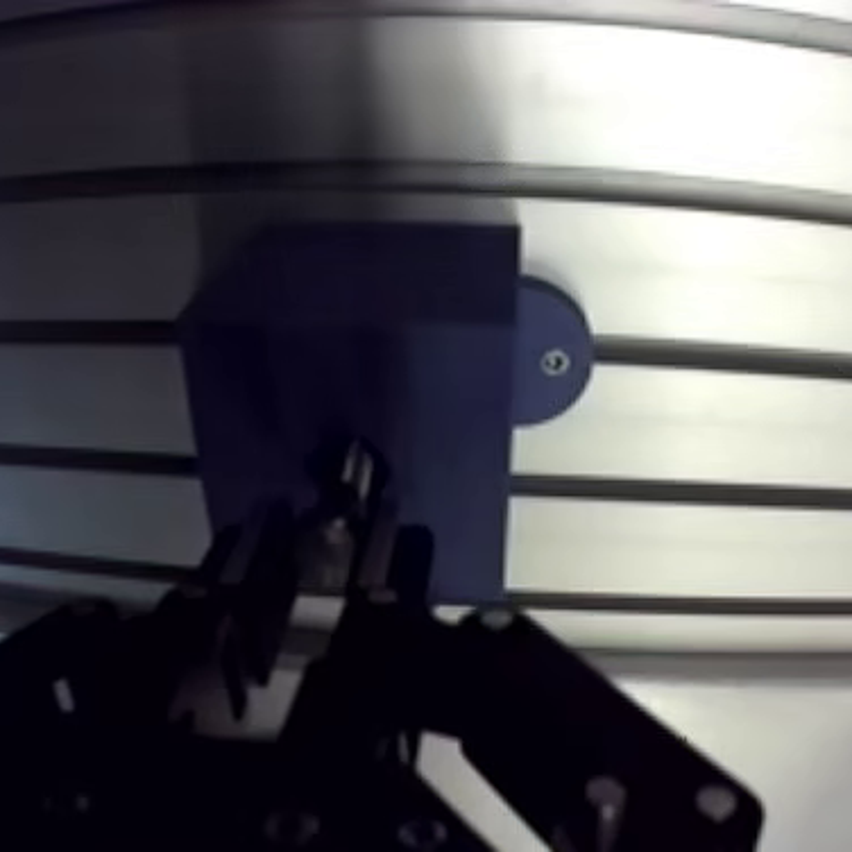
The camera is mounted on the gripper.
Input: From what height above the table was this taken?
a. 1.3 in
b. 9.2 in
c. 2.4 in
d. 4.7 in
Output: b
